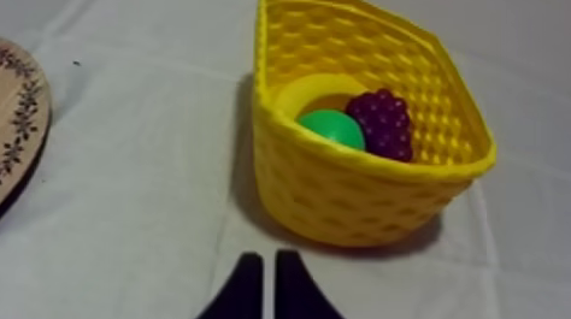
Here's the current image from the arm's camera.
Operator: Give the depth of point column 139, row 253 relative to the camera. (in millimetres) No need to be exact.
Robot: The distance from the camera to point column 139, row 253 is 295 millimeters.
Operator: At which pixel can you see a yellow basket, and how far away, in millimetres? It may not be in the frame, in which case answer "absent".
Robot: column 376, row 192, 279 millimeters
